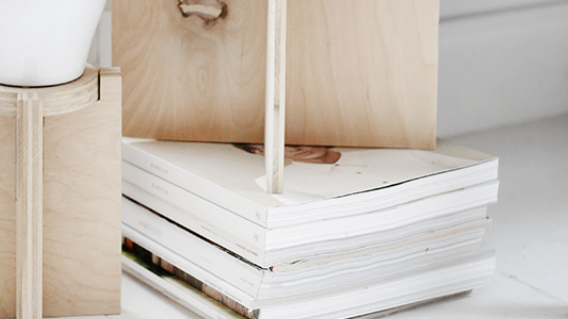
Query: What's the camera depth reading for the white book located at (310,180)? [m]
Result: Depth: 1.34 meters.
Query: Is the white ceramic plant pot located at (32,18) less than 2 meters out from the lens? (yes/no)
Result: Yes
Query: Is point (528,42) set back farther from the camera than the vertical plywood slat located at (277,16)? (yes/no)
Result: Yes
Query: please estimate depth for point (519,137)
[m]
Result: Approximately 1.84 meters.
Query: What distance separates point (223,113) from the camera? [m]
Result: I'd estimate 1.44 meters.
